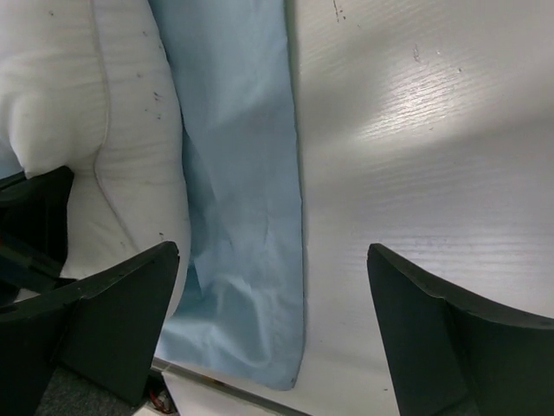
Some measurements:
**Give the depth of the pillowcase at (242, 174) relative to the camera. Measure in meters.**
0.282 m

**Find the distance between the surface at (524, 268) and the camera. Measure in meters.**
0.177 m

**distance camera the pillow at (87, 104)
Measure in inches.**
9.7 in

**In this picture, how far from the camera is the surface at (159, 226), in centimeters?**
29.5 cm

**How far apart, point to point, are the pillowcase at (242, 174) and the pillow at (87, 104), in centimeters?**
12.5 cm

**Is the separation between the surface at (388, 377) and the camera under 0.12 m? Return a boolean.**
False

